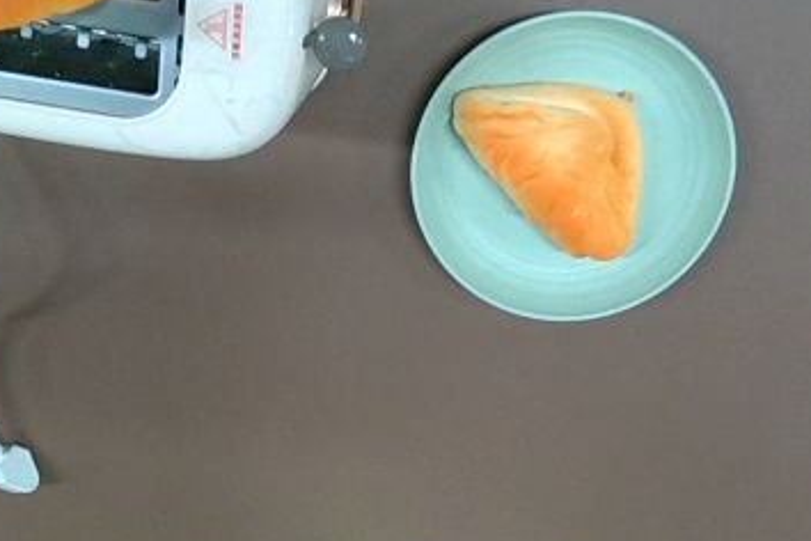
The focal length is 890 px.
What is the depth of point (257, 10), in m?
0.376
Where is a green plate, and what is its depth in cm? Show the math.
Pixel: (484, 239)
Edges: (411, 166), (734, 166)
Size in pixels = 734 - 411 = 323 px
Actual size ≈ 20.0 cm
Depth = focal length × actual size / size in pixels = 890 × 20.0 / 323 = 55.1 cm
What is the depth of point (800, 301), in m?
0.601
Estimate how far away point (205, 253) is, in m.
0.601
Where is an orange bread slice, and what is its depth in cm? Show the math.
Pixel: (560, 145)
Edges: (548, 83), (548, 237)
Size in pixels = 237 - 83 = 154 px
Actual size ≈ 9.3 cm
Depth = focal length × actual size / size in pixels = 890 × 9.3 / 154 = 53.7 cm
